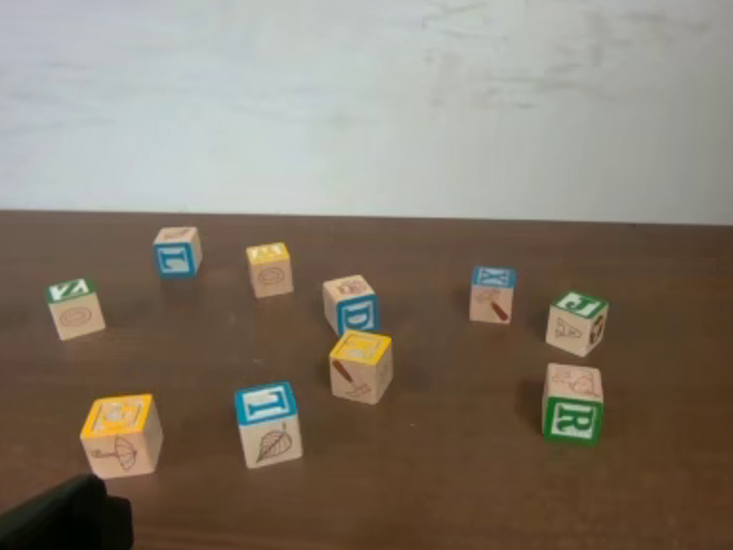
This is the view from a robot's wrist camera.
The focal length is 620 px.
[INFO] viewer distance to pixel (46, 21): 581 millimetres
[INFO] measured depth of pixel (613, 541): 282 millimetres
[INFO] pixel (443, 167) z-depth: 592 millimetres
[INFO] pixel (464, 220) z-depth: 608 millimetres
